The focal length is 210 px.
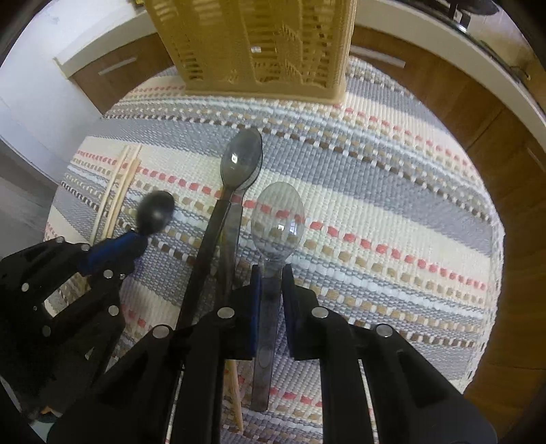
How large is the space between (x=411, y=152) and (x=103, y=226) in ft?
1.030

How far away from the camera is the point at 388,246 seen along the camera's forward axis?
0.457 feet

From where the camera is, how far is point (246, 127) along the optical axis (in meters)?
0.180

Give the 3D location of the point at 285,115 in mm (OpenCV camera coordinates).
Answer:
(12, -100, 180)

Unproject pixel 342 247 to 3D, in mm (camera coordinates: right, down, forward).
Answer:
(49, 18, 143)

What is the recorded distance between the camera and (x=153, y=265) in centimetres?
15.0

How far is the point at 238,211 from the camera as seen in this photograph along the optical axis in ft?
0.513

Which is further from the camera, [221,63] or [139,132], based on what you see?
[139,132]

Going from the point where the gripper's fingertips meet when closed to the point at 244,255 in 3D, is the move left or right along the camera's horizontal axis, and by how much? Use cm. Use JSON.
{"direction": "left", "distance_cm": 2.1}

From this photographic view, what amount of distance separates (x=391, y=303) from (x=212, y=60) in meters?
0.261

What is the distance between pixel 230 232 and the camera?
0.499 feet

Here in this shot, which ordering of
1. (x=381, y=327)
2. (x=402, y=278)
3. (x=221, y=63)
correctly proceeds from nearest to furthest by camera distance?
(x=381, y=327)
(x=402, y=278)
(x=221, y=63)

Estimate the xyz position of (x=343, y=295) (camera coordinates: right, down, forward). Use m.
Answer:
(0.049, 0.050, 0.133)

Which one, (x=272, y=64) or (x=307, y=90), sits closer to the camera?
(x=272, y=64)

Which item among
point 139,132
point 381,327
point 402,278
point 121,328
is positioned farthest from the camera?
point 139,132

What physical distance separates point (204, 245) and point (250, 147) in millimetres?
85

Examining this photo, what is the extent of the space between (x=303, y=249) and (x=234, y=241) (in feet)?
0.163

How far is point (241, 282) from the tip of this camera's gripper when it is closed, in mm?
26

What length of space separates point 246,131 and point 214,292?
13.0 centimetres

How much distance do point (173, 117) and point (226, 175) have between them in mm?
119

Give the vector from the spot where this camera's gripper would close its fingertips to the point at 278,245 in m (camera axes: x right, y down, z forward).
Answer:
(0.003, -0.021, 0.013)

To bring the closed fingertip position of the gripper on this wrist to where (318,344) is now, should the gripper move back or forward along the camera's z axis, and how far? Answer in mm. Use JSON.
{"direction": "back", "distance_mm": 64}

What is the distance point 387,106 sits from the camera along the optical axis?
17.7 centimetres

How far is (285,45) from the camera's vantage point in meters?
0.126

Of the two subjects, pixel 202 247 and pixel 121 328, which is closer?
pixel 121 328

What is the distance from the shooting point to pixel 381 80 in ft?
0.620

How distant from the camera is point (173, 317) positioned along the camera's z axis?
0.449 feet
